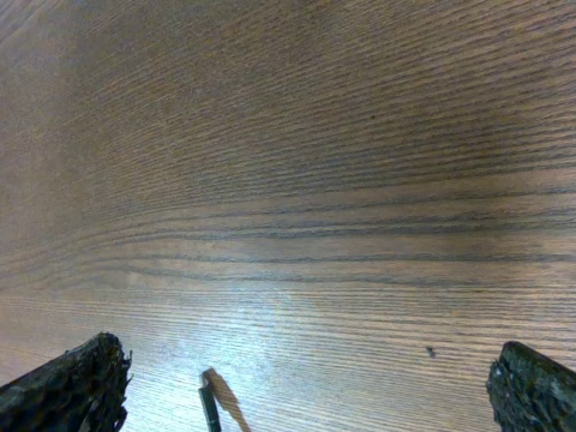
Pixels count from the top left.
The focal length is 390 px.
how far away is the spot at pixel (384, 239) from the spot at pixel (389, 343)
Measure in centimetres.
4.3 centimetres
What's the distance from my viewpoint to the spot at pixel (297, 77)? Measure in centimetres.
15.4 centimetres
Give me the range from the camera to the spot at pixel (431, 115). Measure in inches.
5.0 inches
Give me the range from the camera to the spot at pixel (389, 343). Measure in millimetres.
152 millimetres
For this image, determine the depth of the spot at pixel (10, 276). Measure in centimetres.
35.9 centimetres
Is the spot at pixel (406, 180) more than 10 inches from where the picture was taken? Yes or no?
no
